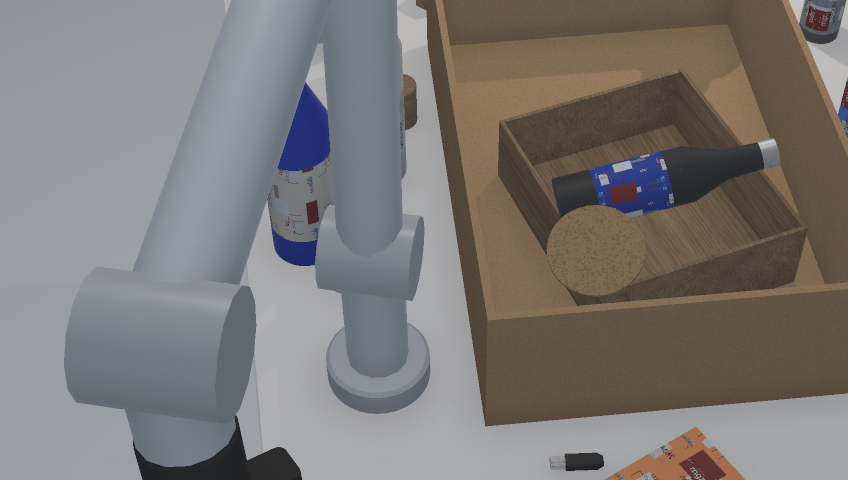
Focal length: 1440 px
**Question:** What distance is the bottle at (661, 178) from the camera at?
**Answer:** 4.8 ft

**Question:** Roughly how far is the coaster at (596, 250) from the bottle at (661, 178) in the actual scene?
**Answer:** 0.3 ft

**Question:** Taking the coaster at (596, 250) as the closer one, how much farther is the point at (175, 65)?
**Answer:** 5.4 ft

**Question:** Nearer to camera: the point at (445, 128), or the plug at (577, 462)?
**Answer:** The plug at (577, 462)

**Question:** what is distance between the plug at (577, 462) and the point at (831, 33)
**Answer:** 2.4 ft

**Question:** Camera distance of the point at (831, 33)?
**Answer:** 6.0 ft

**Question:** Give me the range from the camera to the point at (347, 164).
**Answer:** 4.1 ft

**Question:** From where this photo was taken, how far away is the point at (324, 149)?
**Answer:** 4.9 ft

